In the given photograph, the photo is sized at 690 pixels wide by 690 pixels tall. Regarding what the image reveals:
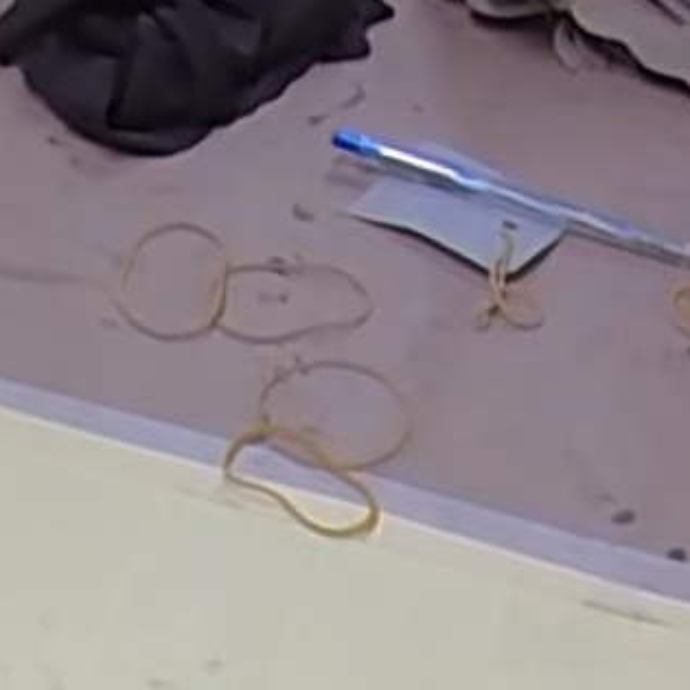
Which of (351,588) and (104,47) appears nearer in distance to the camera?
(351,588)

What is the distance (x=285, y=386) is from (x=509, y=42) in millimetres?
220

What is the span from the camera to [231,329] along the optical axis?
1.618 feet

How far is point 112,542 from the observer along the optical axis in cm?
42.5

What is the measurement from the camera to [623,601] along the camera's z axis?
0.429 meters

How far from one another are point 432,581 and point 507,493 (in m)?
0.043

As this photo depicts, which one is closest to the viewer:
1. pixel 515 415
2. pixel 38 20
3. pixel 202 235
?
pixel 515 415

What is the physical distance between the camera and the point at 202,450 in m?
0.455

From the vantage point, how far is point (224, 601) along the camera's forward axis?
1.358 ft

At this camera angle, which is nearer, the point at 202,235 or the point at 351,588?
the point at 351,588

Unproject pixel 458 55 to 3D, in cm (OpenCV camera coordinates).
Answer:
(4.6, -11.8, 62.1)

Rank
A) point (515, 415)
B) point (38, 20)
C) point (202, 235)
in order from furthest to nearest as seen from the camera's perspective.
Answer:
1. point (38, 20)
2. point (202, 235)
3. point (515, 415)

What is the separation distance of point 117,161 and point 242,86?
65 mm

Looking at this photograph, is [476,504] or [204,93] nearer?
[476,504]

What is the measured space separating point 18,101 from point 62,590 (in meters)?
0.227

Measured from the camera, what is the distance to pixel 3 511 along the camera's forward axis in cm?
42.8

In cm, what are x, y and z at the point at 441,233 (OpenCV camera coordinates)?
(3.3, -3.8, 52.5)

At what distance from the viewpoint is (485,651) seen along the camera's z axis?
41.2 cm

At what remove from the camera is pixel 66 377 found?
46.9 centimetres

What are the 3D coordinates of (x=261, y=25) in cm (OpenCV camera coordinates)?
(-3.3, -12.7, 59.9)

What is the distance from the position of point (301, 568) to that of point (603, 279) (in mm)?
161

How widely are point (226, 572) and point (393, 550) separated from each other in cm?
4.7

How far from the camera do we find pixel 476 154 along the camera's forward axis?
562mm
